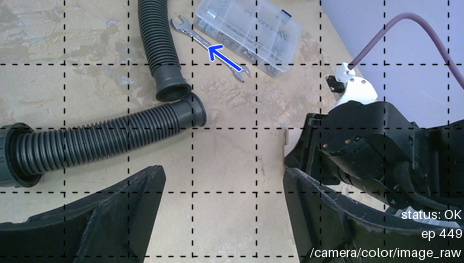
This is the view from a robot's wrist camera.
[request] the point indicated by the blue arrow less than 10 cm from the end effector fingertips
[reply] No.
